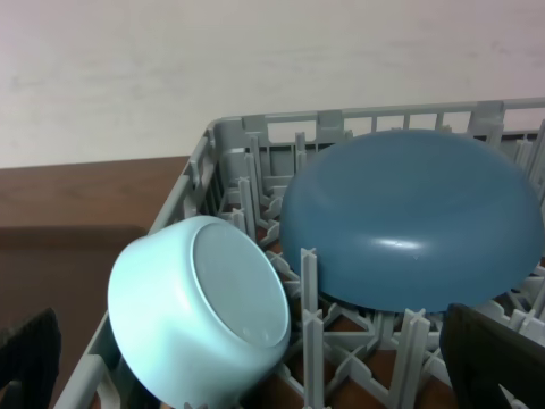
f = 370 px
Is the spot at pixel (87, 109) further back in the scene than the spot at pixel (534, 203)? True or false?
True

How far into the scene is the spot at pixel (396, 71), counting from the camera?
Maybe 545 mm.

Give me the depth of the spot at pixel (455, 213).
Close to 240 mm.

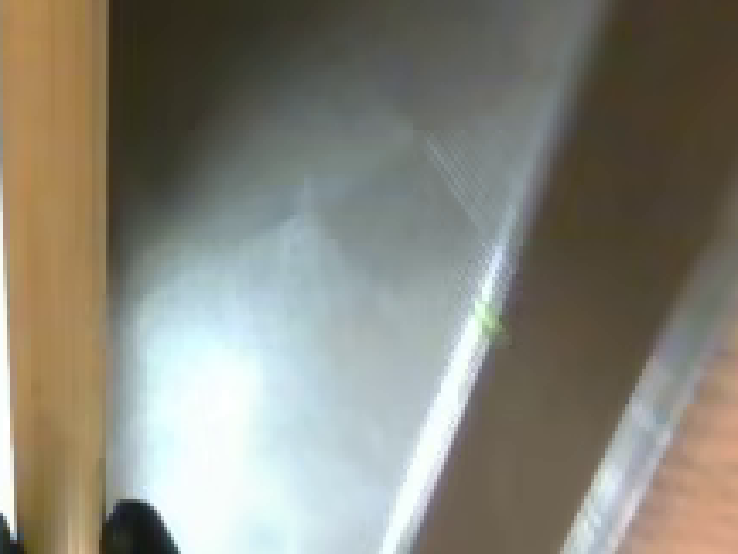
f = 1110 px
How far into the scene is the spot at pixel (141, 418), counting from the camera?
Maybe 122 mm.

Give me the depth of the spot at pixel (620, 535).
Close to 143 mm.

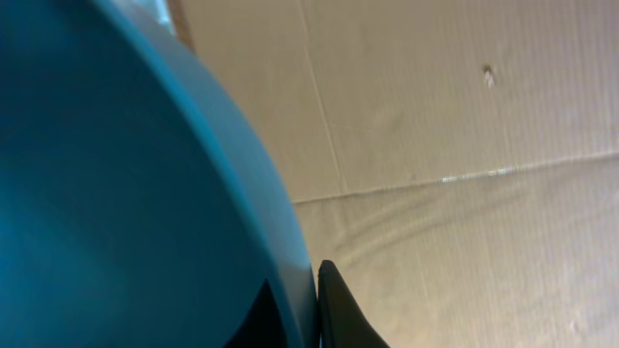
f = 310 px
How far into the scene is the spot at pixel (506, 129), counting from the camera?
Maybe 341 mm.

Give me the depth of the spot at pixel (298, 76).
Close to 421 mm.

